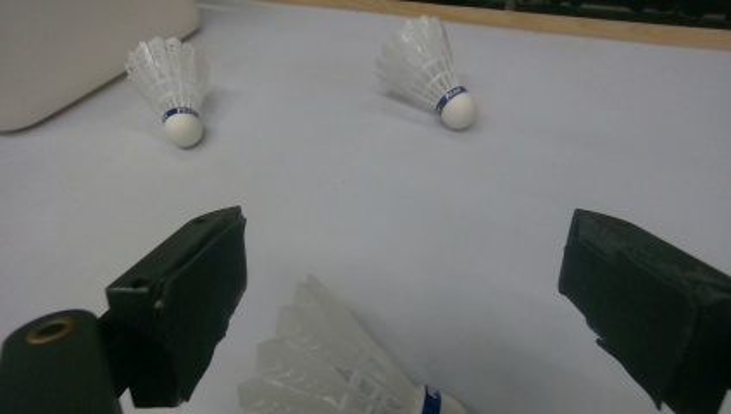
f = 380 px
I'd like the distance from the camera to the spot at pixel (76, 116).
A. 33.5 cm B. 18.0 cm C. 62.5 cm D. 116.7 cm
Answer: A
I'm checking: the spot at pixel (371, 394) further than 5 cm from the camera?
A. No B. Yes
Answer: B
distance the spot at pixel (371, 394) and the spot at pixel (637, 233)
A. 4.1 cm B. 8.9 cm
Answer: B
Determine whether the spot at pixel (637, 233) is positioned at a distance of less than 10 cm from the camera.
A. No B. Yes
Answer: B
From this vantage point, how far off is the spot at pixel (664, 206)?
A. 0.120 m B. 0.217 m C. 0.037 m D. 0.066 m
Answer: B
